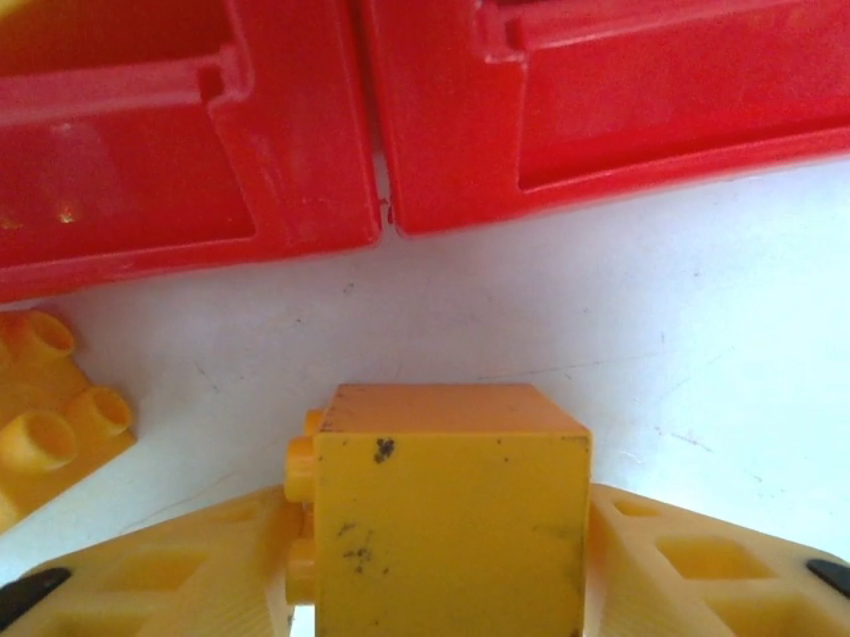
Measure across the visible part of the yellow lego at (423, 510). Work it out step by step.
Actual span ~ 3.8 cm
Edges: (312, 510), (586, 510)
Apparent span = 586 - 312 = 274 px
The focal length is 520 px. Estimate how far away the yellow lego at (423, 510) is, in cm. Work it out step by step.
Distance = focal length * actual span / apparent span = 520 * 3.8 / 274 = 7.2 cm
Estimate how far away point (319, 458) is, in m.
0.070
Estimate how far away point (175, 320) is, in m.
0.098
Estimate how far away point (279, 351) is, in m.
0.100
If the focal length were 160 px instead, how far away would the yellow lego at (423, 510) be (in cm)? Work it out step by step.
Distance = focal length * actual span / apparent span = 160 * 3.8 / 274 = 2.2 cm
